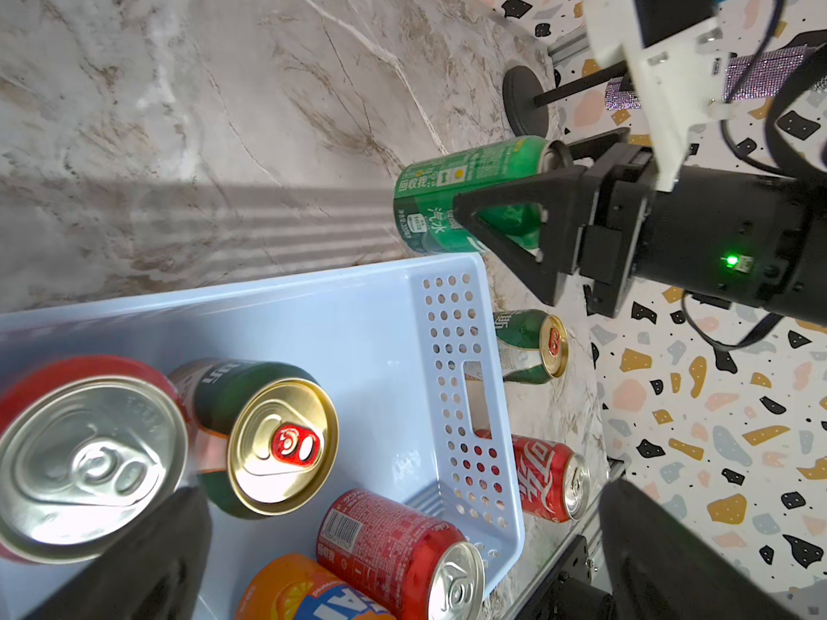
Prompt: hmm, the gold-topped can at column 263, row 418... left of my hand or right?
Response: Left, judging by the image.

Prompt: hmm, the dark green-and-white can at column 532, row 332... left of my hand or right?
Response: Right, judging by the image.

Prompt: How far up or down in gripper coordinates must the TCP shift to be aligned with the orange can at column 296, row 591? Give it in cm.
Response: In the end effector's frame, the vertical correction needed to align with the orange can at column 296, row 591 is 18.0 centimetres down.

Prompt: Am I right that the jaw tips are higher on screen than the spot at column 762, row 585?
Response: Yes.

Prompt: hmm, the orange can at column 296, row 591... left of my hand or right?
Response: Left, judging by the image.

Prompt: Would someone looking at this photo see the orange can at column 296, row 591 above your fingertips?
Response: No.

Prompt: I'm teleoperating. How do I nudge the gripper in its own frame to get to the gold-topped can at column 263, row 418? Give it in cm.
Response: Measured from the fingertips in gripper coordinates, the gold-topped can at column 263, row 418 lies 6.0 centimetres left, 4.3 centimetres down and 6.8 centimetres forward.

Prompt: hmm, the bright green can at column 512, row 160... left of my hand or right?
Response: Right, judging by the image.

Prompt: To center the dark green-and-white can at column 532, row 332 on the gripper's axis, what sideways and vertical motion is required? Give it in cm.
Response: It's 11.3 centimetres right and 11.5 centimetres down in the gripper's frame.

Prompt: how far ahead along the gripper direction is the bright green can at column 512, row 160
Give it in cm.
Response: 15.7 centimetres along the approach axis.

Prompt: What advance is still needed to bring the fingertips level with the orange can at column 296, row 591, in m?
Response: Around 0.074 metres forward.

